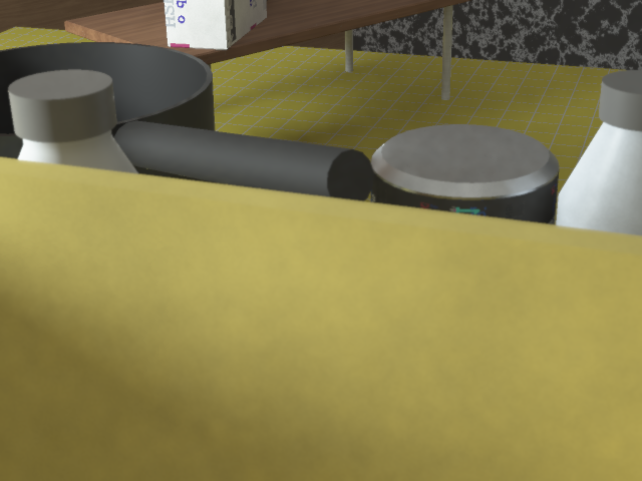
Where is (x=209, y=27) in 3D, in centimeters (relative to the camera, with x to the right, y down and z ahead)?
(-6.9, -13.2, 64.9)

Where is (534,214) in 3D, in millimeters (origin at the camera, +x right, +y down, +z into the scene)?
(80, -10, 396)

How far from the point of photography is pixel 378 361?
0.23 m

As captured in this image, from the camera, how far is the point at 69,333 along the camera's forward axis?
0.832ft

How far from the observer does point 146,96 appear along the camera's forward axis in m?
0.64

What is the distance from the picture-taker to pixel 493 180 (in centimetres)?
38.8

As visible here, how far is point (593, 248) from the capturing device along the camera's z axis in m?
0.20

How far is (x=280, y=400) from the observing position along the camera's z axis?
24.0 centimetres

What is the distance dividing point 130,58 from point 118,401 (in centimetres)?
41.5

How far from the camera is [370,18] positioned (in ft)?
2.40

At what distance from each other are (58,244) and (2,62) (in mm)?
421

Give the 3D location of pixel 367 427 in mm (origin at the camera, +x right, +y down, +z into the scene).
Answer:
(10, 42, 234)

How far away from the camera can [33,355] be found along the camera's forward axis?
26.1cm

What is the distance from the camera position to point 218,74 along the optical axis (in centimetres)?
90.9
